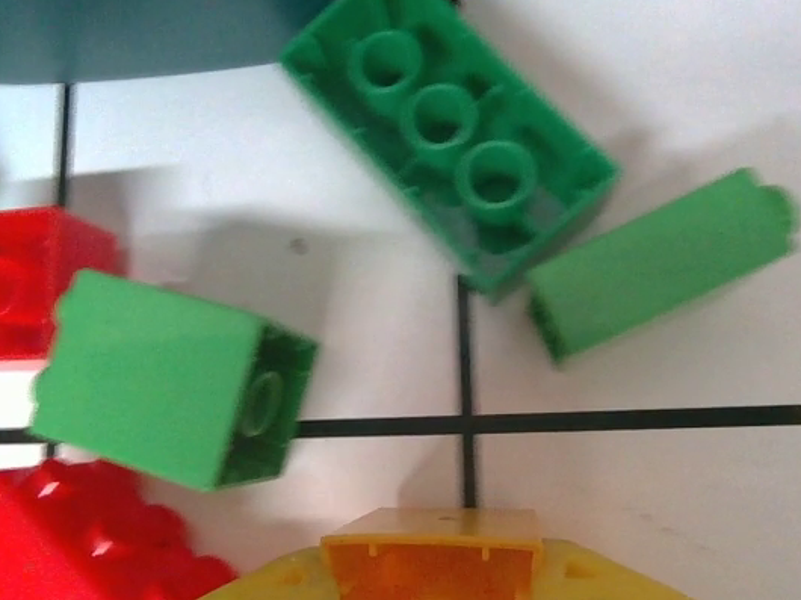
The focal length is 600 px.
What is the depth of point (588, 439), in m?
0.122
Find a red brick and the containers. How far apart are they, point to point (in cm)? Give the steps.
Red brick: at (6, 295), depth ~ 12.3 cm
Containers: at (120, 30), depth ~ 12.2 cm
Offset across the image ~ 5.9 cm
Depth offset = 12.3 - 12.2 = 0.1 cm
Distance = sqrt(offset across the image**2 + depth offset**2) = sqrt(5.9**2 + 0.1**2) = 5.9 cm
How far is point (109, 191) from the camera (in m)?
0.146
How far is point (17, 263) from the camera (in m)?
0.123
